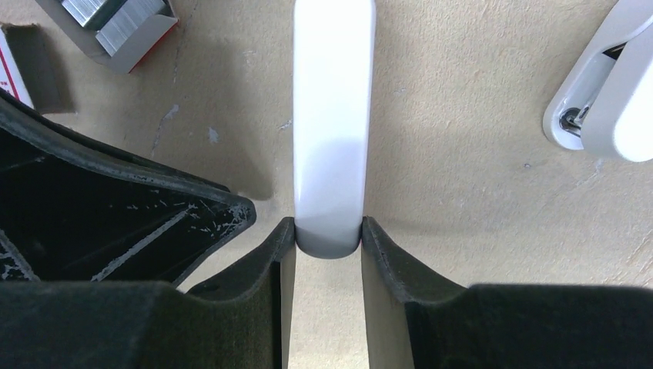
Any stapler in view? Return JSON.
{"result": true}

